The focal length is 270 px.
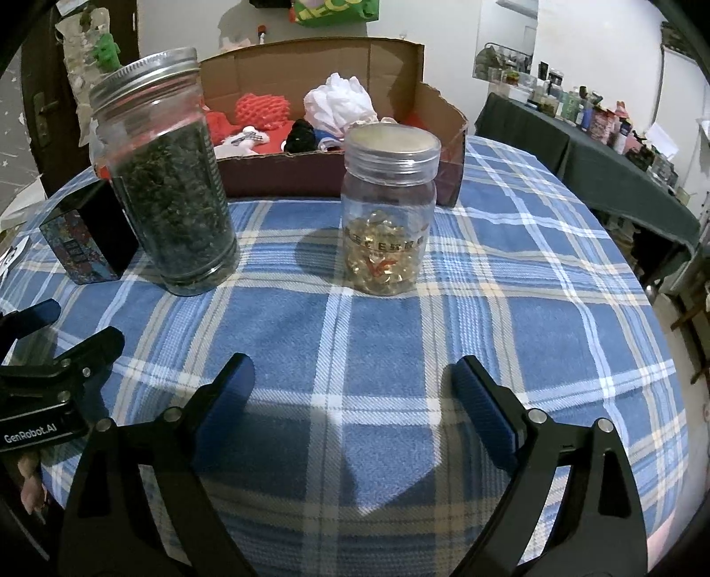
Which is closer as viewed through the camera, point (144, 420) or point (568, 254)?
point (144, 420)

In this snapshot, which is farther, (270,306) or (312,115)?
(312,115)

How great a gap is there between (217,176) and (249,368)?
0.096 m

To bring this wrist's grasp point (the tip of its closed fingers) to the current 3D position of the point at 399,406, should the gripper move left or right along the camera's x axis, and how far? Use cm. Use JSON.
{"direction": "right", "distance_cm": 1.8}

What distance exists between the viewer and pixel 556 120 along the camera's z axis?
2.267ft

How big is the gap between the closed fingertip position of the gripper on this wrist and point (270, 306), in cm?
5.1

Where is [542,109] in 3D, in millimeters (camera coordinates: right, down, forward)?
(780, -714, 755)

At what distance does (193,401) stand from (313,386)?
5.0 cm

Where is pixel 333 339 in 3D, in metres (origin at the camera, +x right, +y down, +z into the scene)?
(-0.009, 0.026, 0.125)

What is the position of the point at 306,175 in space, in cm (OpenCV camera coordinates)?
(-3.4, -7.8, 18.6)

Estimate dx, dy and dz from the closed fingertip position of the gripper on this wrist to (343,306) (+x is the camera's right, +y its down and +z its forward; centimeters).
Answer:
(-0.6, -2.5, 0.9)

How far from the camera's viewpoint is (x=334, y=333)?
127 millimetres

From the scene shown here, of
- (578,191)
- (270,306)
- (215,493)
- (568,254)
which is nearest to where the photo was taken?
(215,493)

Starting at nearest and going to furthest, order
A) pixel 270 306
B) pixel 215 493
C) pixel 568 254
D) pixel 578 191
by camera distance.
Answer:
1. pixel 215 493
2. pixel 270 306
3. pixel 568 254
4. pixel 578 191

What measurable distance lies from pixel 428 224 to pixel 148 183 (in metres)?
0.131

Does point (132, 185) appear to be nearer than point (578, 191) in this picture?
Yes

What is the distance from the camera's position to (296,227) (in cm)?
18.0

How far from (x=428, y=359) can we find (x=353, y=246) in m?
0.063

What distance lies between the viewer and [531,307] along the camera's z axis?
13.3 cm

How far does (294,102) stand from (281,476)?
454mm

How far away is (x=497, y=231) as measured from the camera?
18.5cm

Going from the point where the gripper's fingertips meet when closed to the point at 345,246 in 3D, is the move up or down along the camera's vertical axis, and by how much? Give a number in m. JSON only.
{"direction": "up", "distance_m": 0.055}

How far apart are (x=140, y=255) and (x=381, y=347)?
0.188 meters

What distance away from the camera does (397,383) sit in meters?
0.109

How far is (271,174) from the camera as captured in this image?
0.603ft

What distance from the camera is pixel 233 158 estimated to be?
170 millimetres

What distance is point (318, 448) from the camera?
9.0 cm
